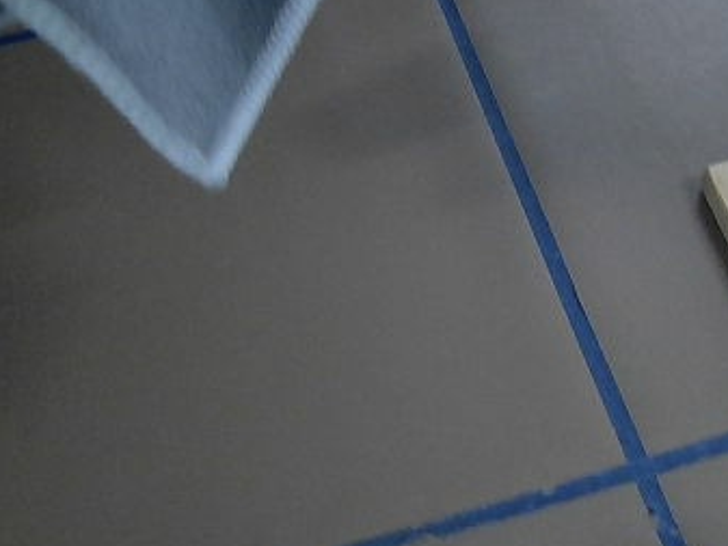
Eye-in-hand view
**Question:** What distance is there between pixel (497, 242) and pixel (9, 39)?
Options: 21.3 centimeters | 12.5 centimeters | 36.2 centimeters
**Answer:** 36.2 centimeters

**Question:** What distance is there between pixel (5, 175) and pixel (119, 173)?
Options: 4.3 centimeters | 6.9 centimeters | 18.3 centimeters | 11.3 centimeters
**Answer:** 6.9 centimeters

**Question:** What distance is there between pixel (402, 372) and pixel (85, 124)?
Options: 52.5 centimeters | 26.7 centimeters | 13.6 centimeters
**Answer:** 26.7 centimeters

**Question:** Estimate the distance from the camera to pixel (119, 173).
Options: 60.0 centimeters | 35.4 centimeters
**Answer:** 60.0 centimeters

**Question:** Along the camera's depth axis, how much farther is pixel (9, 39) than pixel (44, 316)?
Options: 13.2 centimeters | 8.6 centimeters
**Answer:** 13.2 centimeters

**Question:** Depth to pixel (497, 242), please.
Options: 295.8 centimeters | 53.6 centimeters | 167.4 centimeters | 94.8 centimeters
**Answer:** 53.6 centimeters

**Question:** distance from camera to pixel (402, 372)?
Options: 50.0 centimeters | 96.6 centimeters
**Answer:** 50.0 centimeters

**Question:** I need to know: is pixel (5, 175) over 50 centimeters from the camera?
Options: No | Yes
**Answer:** Yes

